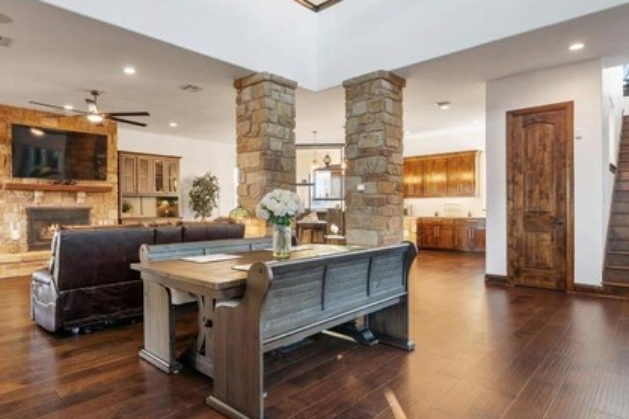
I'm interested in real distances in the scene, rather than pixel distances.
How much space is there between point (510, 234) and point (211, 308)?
4.65 metres

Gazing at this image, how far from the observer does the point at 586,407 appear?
8.00ft

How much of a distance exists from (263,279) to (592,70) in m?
5.25

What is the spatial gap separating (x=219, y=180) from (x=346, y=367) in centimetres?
852

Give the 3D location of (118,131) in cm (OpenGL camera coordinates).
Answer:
(-434, 171, -857)

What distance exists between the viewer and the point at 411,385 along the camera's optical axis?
2.67m

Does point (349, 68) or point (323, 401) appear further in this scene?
point (349, 68)

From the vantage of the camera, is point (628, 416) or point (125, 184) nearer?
point (628, 416)

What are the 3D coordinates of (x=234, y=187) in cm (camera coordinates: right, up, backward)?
(-226, 61, -1111)

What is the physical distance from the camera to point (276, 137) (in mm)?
5124

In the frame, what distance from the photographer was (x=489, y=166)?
5999 mm

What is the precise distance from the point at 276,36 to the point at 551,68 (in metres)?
3.53

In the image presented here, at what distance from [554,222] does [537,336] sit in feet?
7.78

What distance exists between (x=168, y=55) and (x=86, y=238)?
2212 millimetres

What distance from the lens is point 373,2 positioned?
5.22 metres

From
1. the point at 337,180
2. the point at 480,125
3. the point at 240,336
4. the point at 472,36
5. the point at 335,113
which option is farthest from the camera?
the point at 337,180

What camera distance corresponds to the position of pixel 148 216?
30.1 ft

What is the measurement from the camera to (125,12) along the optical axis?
3700 millimetres

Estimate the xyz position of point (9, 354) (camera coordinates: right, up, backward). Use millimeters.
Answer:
(-2353, -1120, -2932)

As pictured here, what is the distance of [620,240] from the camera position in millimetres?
5747

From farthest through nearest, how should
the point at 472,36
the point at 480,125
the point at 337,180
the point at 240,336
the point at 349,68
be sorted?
1. the point at 337,180
2. the point at 480,125
3. the point at 349,68
4. the point at 472,36
5. the point at 240,336

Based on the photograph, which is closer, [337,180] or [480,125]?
[480,125]

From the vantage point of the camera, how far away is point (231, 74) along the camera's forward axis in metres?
5.14
